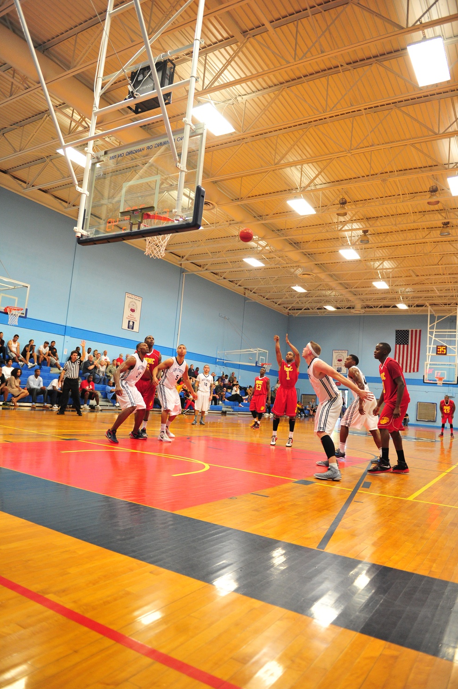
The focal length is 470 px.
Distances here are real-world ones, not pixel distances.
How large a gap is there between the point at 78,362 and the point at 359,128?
10291mm

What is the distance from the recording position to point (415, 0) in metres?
9.00

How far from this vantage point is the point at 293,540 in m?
3.26

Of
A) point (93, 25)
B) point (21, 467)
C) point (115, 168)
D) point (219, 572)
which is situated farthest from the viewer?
point (93, 25)

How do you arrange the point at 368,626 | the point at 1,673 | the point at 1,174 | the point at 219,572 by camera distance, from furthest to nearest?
the point at 1,174
the point at 219,572
the point at 368,626
the point at 1,673

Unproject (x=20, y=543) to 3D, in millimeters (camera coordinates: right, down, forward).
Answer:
(-1216, 1159, 2749)

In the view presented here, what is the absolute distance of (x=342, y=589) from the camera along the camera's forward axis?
8.20 ft

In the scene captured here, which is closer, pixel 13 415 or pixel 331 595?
pixel 331 595

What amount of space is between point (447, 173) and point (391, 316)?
58.1 ft

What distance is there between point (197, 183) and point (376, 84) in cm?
781

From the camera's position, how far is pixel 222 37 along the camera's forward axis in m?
10.3

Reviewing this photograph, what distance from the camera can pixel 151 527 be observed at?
325 centimetres

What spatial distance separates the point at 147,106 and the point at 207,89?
4.67 m

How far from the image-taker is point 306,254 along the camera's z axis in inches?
932

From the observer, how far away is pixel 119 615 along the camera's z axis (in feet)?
6.58

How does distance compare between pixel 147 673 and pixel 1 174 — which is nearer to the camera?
pixel 147 673

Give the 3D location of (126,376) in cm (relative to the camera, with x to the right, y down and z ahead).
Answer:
(-171, 54, 785)

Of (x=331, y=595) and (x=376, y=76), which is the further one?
(x=376, y=76)

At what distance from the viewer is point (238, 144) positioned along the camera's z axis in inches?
543

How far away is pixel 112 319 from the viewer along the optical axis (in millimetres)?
20552

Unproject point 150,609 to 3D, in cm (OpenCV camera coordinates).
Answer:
(-35, 117, 209)

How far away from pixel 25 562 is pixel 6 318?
15.4 metres

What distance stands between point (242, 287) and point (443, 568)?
27.1 m
